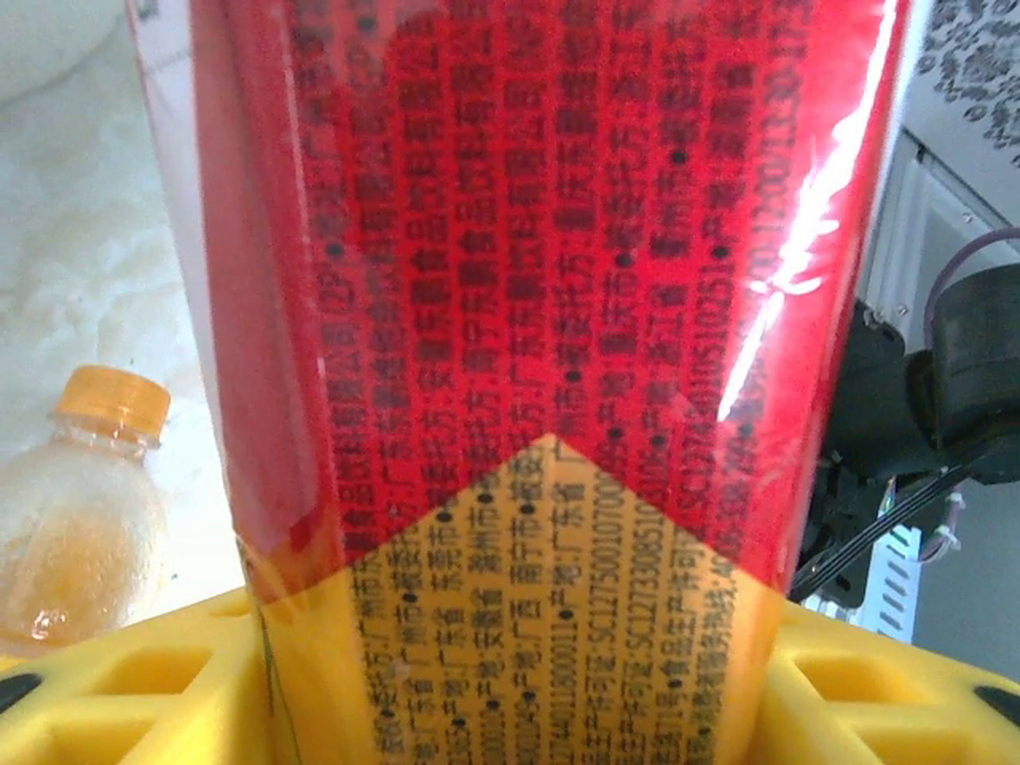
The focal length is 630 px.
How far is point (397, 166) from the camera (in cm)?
4.7
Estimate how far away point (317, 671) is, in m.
0.061
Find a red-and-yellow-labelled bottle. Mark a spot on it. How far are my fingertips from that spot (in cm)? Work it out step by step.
Where the fingertips would meet: at (504, 616), depth: about 9.4 cm
Red-and-yellow-labelled bottle: at (542, 319), depth: about 5.0 cm
Ahead = object depth - fingertip depth = 5.0 - 9.4 = -4.4 cm
Right of the fingertips: about 0.3 cm
Down from the fingertips: about -4.0 cm
Total distance = sqrt(ahead^2 + right^2 + down^2) = sqrt((-4.4)^2 + 0.3^2 + (-4.0)^2) = 6.0 cm
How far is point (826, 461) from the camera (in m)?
0.356
